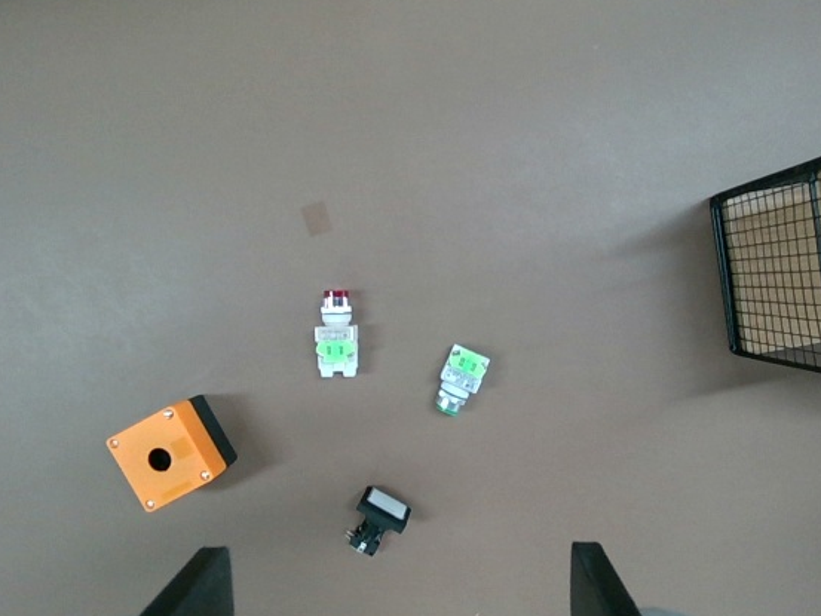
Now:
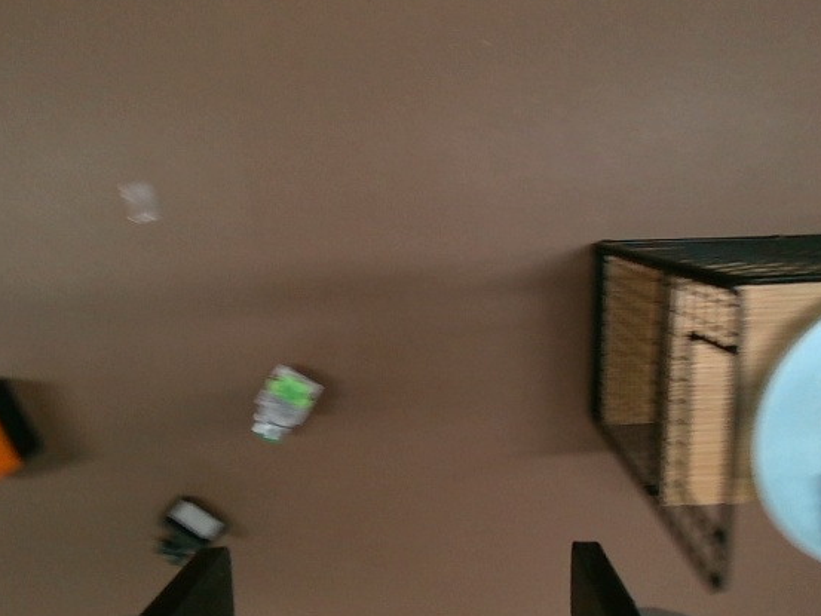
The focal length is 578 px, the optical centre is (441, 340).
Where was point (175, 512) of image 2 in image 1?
[370, 498]
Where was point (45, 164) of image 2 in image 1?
[235, 199]
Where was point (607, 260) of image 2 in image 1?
[727, 205]
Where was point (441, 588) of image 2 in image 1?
[618, 542]
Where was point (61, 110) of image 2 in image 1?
[247, 153]
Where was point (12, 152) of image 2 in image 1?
[207, 194]
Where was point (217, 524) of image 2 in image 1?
[403, 506]
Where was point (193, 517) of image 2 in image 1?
[384, 501]
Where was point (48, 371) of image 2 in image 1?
[241, 383]
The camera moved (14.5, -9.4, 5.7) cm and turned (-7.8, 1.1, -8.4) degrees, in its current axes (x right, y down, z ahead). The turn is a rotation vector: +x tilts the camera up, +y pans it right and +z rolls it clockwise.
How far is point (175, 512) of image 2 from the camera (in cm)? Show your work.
Match in image 1: (370, 498)
Lens distortion: small
Without the rotation = (370, 498) rotated by (7.8, -1.1, 8.4) degrees = (345, 404)
Shift in x = 345 - 175 = 170 px
Pixels from centre = 345 - 441 = -96 px
Depth = (focal length * move right - pixels from centre * move ahead) / shift = (578 * 14.5 - (-96) * 5.7) / 170 = (8381 - (-547.2)) / 170 = 8928.2 / 170 = 52.5 cm
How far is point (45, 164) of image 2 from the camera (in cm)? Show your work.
Match in image 1: (235, 199)
Lens distortion: small
Without the rotation = (235, 199) rotated by (7.8, -1.1, 8.4) degrees = (242, 79)
Shift in x = 242 - 45 = 197 px
Pixels from centre = 242 - 441 = -199 px
Depth = (focal length * move right - pixels from centre * move ahead) / shift = (578 * 14.5 - (-199) * 5.7) / 197 = (8381 - (-1134.3)) / 197 = 9515.3 / 197 = 48.3 cm
